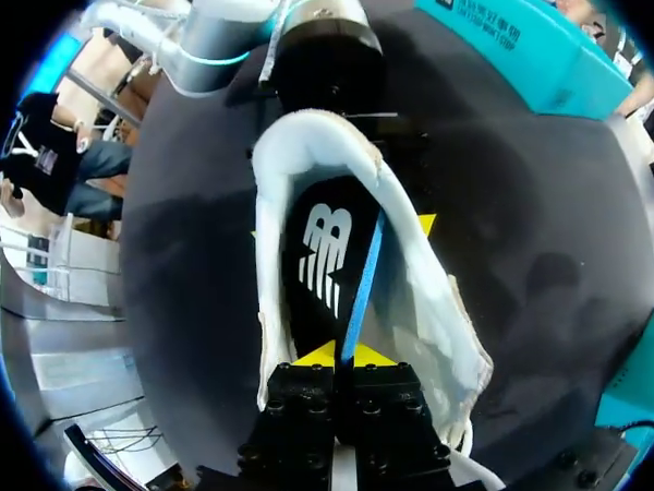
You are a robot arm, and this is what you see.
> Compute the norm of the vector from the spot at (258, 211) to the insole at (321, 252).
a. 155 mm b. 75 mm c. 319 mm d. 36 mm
d
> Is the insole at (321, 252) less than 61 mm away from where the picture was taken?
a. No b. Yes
a
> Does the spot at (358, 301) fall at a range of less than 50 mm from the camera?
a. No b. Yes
a
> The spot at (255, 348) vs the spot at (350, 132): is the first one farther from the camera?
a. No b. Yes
b
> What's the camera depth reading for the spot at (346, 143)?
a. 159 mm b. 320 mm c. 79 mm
c
